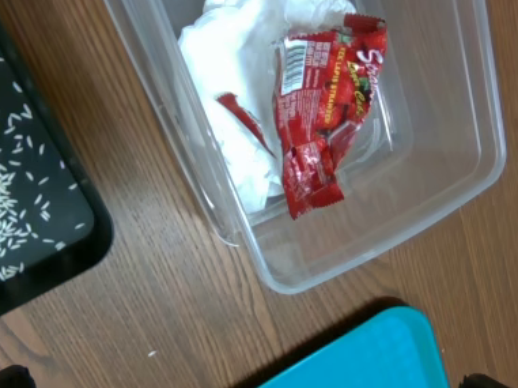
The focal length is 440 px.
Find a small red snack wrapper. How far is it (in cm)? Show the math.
Pixel: (332, 60)
Edge pixels: (291, 214), (337, 28)
Size in the image = sqrt((337 - 291)**2 + (214 - 28)**2) = 192 px
True size ~ 12.2 cm
Depth = focal length * true size / size in the image = 440 * 12.2 / 192 = 28.0 cm
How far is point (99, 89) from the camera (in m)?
0.287
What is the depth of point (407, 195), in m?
0.322
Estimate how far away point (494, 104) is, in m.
0.280
